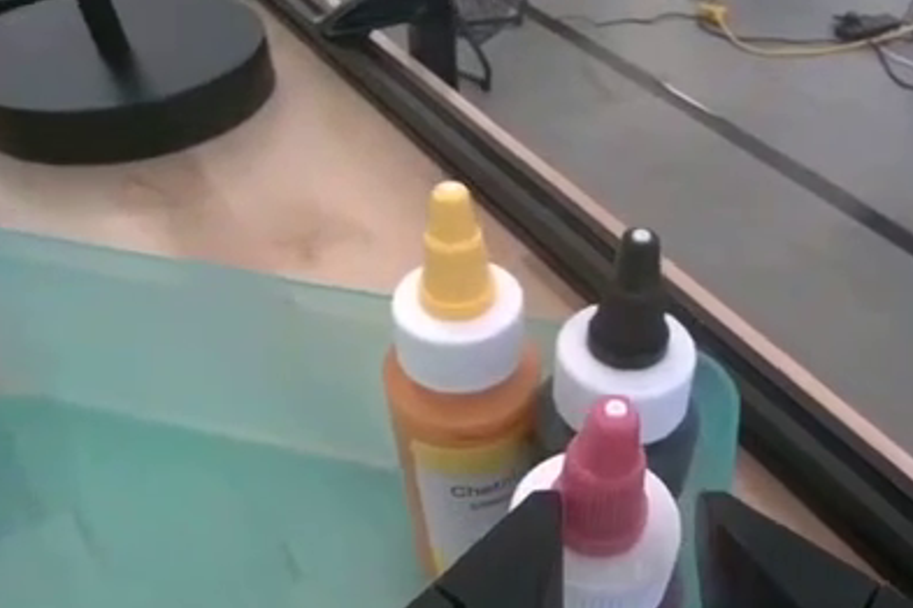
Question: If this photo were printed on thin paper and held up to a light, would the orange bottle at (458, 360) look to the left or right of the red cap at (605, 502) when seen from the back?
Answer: right

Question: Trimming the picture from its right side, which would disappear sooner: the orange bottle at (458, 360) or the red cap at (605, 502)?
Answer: the red cap

